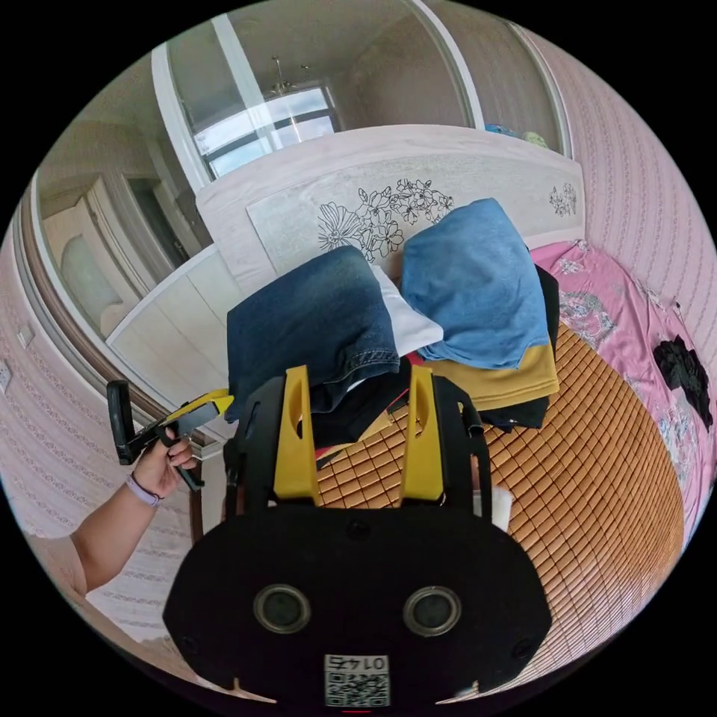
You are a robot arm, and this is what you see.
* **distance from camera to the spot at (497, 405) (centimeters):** 27.4
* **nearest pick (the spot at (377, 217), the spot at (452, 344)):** spot at (452, 344)
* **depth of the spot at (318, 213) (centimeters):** 41.5
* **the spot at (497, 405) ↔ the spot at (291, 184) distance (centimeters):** 59.2
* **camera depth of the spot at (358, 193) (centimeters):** 41.2
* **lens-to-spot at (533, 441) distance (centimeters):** 32.3
